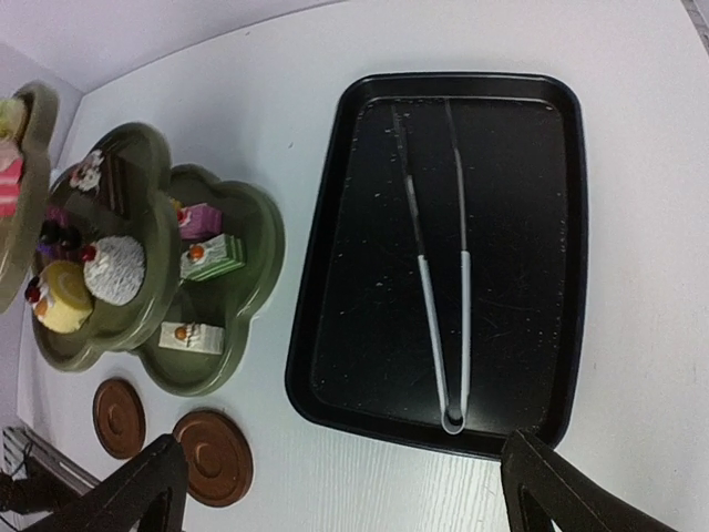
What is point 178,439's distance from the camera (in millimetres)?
366

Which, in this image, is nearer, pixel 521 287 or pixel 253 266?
pixel 521 287

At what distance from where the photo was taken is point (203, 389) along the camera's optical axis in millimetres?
366

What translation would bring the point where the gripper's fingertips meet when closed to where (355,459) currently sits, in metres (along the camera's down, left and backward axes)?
(0.121, -0.008, -0.220)

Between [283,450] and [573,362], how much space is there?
0.271 m

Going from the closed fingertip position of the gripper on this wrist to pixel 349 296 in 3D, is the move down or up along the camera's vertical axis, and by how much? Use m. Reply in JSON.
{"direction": "up", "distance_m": 0.025}

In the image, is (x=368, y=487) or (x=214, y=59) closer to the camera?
(x=368, y=487)

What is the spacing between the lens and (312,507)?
31.5 cm

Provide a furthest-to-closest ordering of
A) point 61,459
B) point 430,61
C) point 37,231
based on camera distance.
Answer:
point 61,459 > point 430,61 > point 37,231

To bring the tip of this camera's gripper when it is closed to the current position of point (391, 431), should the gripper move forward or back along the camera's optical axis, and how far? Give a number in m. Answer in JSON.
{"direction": "forward", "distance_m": 0.202}

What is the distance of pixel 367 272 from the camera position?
1.135 ft

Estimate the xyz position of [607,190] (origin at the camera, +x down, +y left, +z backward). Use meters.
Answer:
(-0.069, -0.236, -0.285)

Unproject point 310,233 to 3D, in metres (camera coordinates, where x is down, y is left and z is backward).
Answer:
(-0.031, 0.033, -0.348)

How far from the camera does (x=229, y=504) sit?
0.332 m

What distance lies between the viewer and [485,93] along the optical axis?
1.110 ft

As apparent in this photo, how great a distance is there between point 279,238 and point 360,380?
160 mm

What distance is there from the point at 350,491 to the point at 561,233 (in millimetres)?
296

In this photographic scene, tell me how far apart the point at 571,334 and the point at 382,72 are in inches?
13.01

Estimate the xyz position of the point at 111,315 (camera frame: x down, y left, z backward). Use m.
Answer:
(0.041, 0.197, -0.276)

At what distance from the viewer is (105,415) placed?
1.378 feet

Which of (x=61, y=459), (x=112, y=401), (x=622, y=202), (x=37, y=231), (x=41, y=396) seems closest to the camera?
(x=37, y=231)

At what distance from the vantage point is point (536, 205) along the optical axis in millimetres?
305

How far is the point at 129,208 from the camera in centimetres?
28.9

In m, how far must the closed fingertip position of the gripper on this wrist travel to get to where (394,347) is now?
0.234

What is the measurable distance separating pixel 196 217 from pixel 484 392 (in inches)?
12.94

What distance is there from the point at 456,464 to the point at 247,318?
243 millimetres

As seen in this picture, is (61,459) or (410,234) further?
(61,459)
